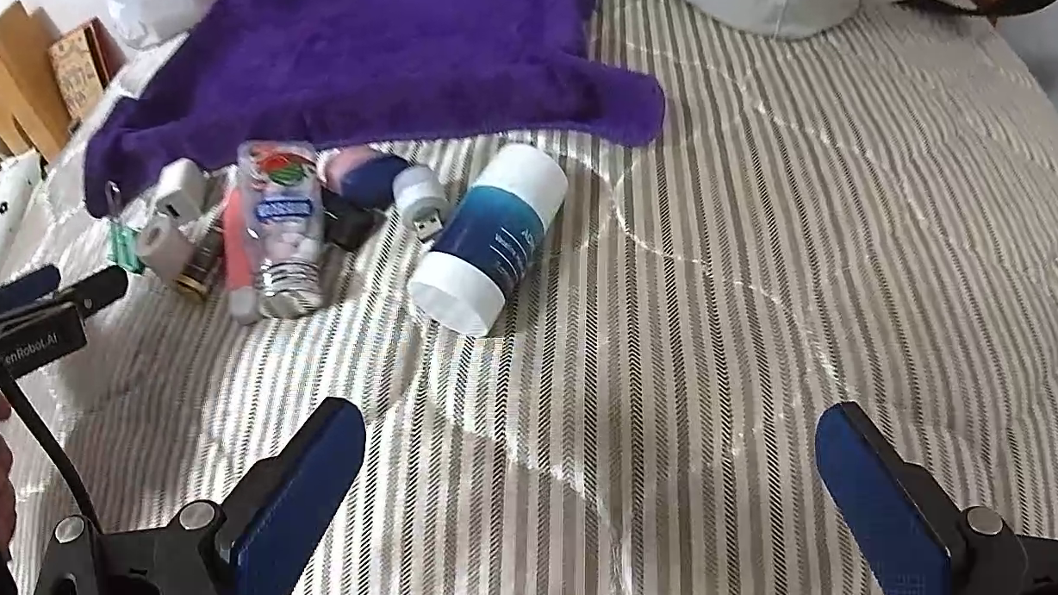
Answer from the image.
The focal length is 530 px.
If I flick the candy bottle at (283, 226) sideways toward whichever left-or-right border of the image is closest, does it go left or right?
Left.
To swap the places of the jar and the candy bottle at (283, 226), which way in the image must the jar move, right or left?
Left.
